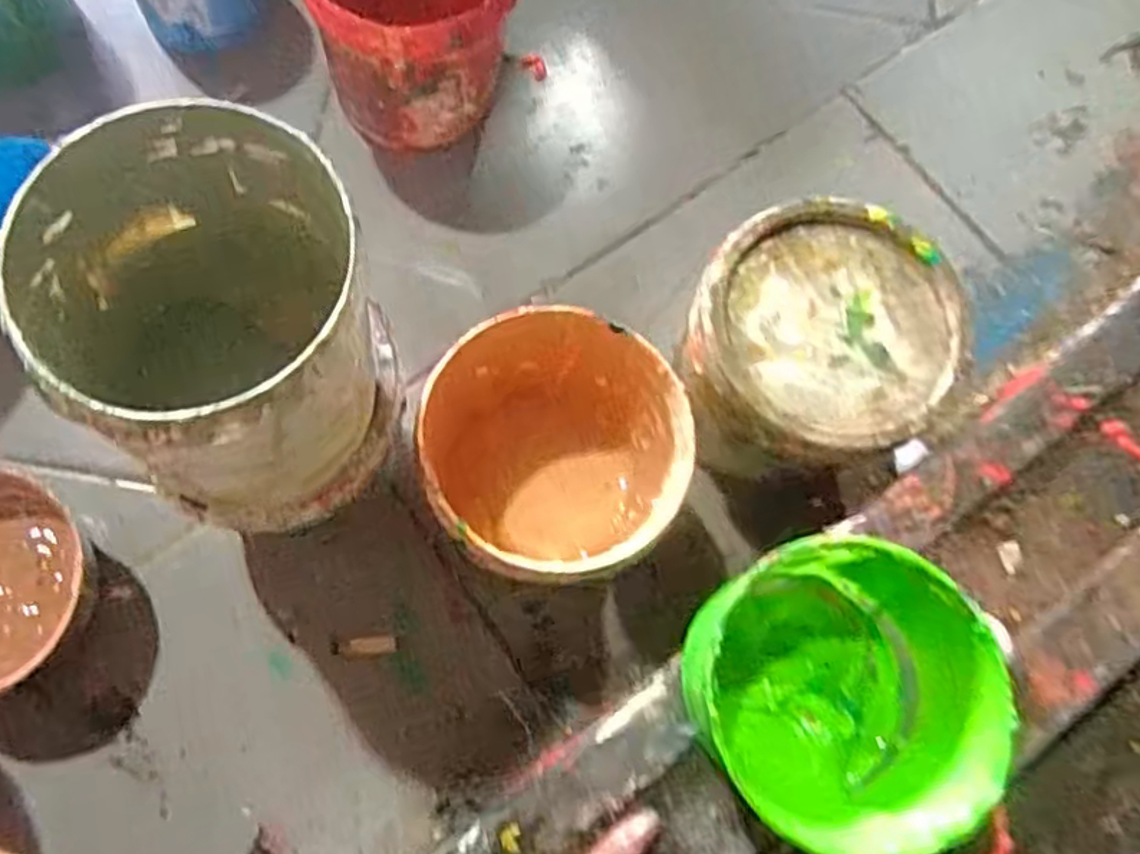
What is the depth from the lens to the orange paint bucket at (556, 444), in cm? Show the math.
Opposite edges: (412, 443), (696, 443)
Real span parallel to the image plane ≈ 14.8 cm
Span in the image = 696 - 412 = 284 px
Focal length ≈ 890 px
Distance from the camera = focal length * real span / span in the image = 890 * 14.8 / 284 = 46.4 cm
